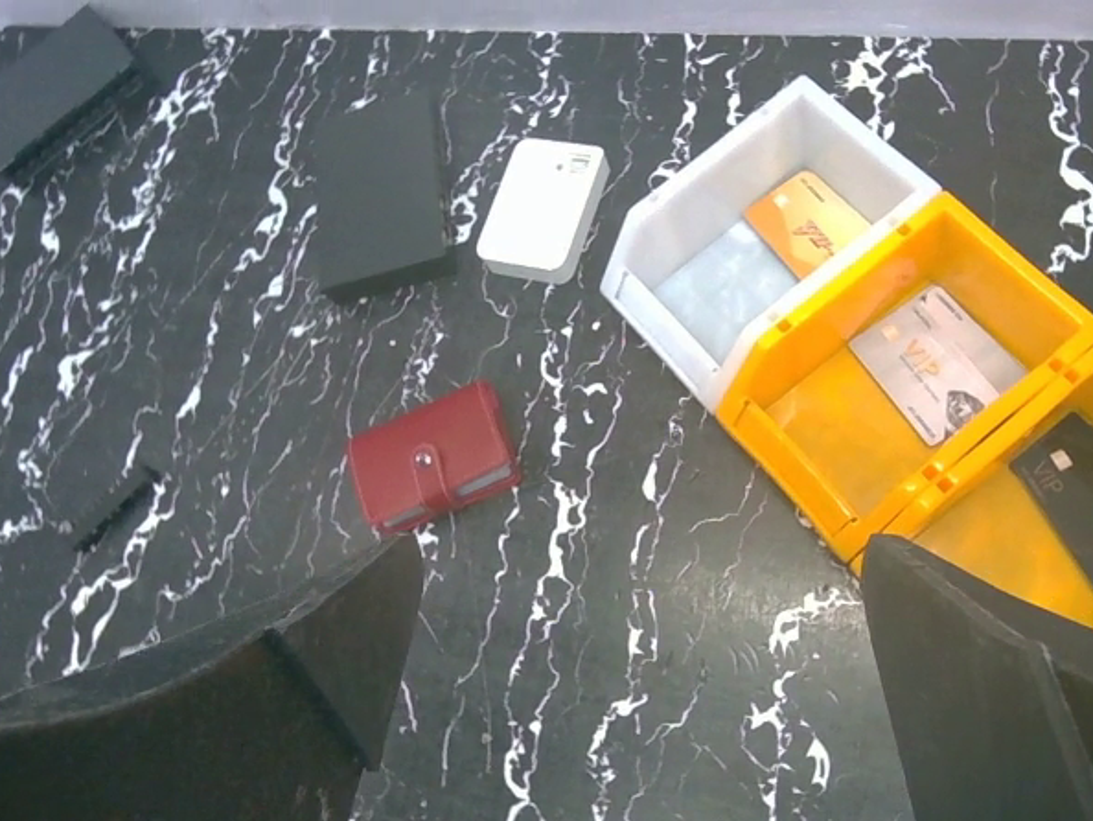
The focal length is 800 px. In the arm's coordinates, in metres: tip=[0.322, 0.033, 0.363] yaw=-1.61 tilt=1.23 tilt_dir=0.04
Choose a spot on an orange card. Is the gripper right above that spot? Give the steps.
Orange card: pixel (808, 221)
Spot straight below the gripper: (751, 680)
Error right in the picture ≈ 0.055 m
Error up in the picture ≈ 0.299 m
Picture right, in the arm's axes = (cos(yaw), sin(yaw)) = (cos(-1.61), sin(-1.61)) = (-0.039, -0.999)
Picture up, in the arm's axes = (-sin(yaw), cos(yaw)) = (0.999, -0.039)
Move = error right × picture right + error up × picture up = 0.055 × (-0.039, -0.999) + 0.299 × (0.999, -0.039) = (0.297, -0.067) m
Target = tip + move = (0.322, 0.033) + (0.297, -0.067) = (0.619, -0.034) m
Length of the move = √(0.297² + (-0.067)²) = 0.304 m
Lined up (within 0.02 m)? 0.304 ≥ 0.02, so no
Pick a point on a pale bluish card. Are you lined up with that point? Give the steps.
Pale bluish card: pixel (729, 288)
Spot straight below the gripper: (751, 680)
Error right in the picture ≈ -0.001 m
Error up in the picture ≈ 0.259 m
Picture right, in the arm's axes = (cos(yaw), sin(yaw)) = (cos(-1.61), sin(-1.61)) = (-0.039, -0.999)
Picture up, in the arm's axes = (-sin(yaw), cos(yaw)) = (0.999, -0.039)
Move = error right × picture right + error up × picture up = -0.001 × (-0.039, -0.999) + 0.259 × (0.999, -0.039) = (0.259, -0.009) m
Target = tip + move = (0.322, 0.033) + (0.259, -0.009) = (0.581, 0.024) m
Length of the move = √(0.259² + (-0.009)²) = 0.259 m
Lined up (within 0.02 m)? 0.259 ≥ 0.02, so no
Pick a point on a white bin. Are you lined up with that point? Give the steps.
White bin: pixel (679, 203)
Spot straight below the gripper: (751, 680)
Error right in the picture ≈ -0.025 m
Error up in the picture ≈ 0.286 m
Picture right, in the arm's axes = (cos(yaw), sin(yaw)) = (cos(-1.61), sin(-1.61)) = (-0.039, -0.999)
Picture up, in the arm's axes = (-sin(yaw), cos(yaw)) = (0.999, -0.039)
Move = error right × picture right + error up × picture up = -0.025 × (-0.039, -0.999) + 0.286 × (0.999, -0.039) = (0.287, 0.014) m
Target = tip + move = (0.322, 0.033) + (0.287, 0.014) = (0.609, 0.047) m
Length of the move = √(0.287² + 0.014²) = 0.287 m
Lined up (within 0.02 m)? 0.287 ≥ 0.02, so no
